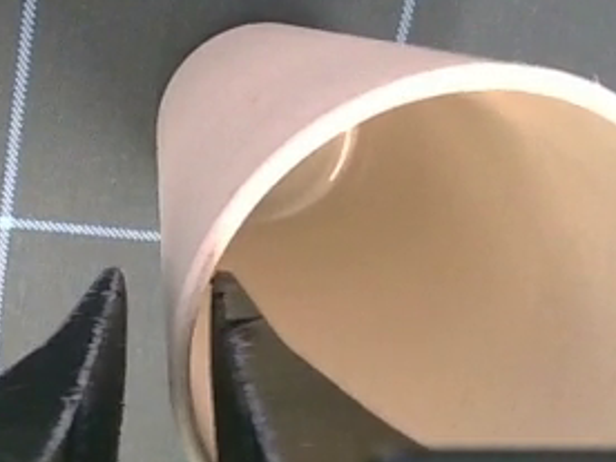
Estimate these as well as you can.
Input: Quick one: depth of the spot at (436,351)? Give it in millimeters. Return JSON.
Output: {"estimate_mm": 184}
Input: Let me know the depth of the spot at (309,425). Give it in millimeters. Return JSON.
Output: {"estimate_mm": 86}
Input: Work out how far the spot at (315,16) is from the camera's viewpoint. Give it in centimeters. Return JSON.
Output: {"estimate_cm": 24.3}
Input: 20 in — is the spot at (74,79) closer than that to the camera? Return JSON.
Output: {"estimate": true}
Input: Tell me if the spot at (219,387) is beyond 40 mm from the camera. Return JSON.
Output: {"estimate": true}
